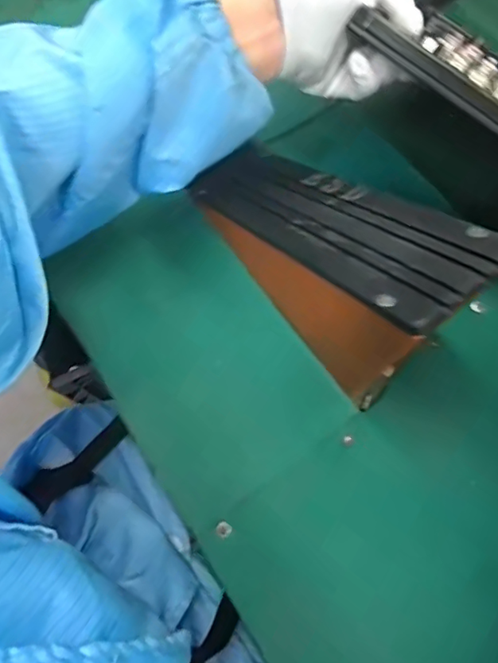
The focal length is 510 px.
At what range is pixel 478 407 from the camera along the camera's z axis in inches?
18.86

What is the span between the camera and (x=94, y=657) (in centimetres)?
24.3

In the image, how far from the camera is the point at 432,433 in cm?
49.5

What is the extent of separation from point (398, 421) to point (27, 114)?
0.414m

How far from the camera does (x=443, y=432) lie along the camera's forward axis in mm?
490

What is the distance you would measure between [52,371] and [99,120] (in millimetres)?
603

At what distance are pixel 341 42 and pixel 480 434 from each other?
35.2cm

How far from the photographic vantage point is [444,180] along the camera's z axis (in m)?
0.523

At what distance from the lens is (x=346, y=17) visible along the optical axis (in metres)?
0.288

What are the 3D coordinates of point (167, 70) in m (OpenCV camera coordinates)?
(-0.045, -0.145, 0.267)

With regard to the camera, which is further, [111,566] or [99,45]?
[111,566]

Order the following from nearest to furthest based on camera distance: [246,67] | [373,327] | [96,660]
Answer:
[96,660] → [246,67] → [373,327]

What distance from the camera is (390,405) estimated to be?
0.517 meters

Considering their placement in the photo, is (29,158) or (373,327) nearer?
(29,158)

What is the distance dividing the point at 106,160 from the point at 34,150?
0.041m

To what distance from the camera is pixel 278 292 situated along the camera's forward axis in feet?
1.445

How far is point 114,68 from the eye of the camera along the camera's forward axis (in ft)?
0.859

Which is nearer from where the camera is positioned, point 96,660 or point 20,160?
point 96,660

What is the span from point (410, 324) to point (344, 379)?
17.6 cm

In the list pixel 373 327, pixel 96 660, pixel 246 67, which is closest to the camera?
pixel 96 660

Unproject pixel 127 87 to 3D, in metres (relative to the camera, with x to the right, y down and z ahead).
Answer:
(-0.067, -0.135, 0.267)

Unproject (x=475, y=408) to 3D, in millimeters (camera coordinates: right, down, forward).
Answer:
(207, 67, 480)

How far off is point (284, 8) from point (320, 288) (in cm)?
22.1
